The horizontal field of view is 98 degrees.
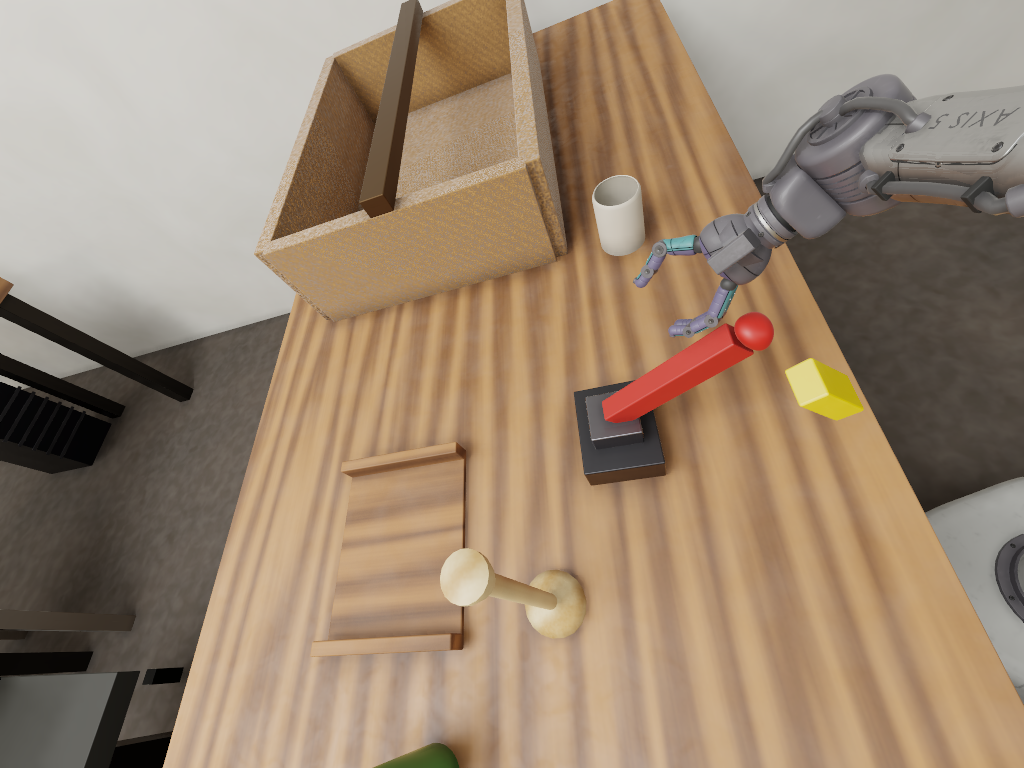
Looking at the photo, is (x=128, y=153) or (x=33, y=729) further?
(x=128, y=153)

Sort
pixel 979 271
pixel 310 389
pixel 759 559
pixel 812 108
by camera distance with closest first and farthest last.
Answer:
pixel 759 559
pixel 310 389
pixel 979 271
pixel 812 108

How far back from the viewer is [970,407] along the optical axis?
1.084m

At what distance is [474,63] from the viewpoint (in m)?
1.054

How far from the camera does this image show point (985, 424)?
105.8 cm

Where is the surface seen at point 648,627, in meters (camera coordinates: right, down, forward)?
(0.139, 0.249, 0.451)

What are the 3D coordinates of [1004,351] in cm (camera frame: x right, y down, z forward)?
(124.8, -8.2, 111.9)

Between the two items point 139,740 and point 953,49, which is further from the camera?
point 953,49

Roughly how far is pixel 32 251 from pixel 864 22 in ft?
9.921

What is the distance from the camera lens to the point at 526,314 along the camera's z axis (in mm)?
704

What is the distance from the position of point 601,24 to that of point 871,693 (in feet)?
4.383

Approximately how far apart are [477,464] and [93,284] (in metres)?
2.332

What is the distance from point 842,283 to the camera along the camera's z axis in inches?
52.83

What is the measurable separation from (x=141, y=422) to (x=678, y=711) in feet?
8.518

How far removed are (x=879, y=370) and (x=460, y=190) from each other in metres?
1.231

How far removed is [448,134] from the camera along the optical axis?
1.029 metres

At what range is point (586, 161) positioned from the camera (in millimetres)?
840

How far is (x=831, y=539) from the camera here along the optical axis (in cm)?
43.8

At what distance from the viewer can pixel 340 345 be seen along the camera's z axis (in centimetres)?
81.1

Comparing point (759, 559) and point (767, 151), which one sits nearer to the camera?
point (759, 559)

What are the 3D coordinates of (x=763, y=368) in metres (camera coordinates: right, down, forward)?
(0.308, -0.019, 0.541)

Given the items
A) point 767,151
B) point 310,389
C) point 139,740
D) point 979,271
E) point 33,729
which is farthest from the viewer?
point 767,151

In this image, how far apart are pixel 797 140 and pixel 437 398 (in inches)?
20.76
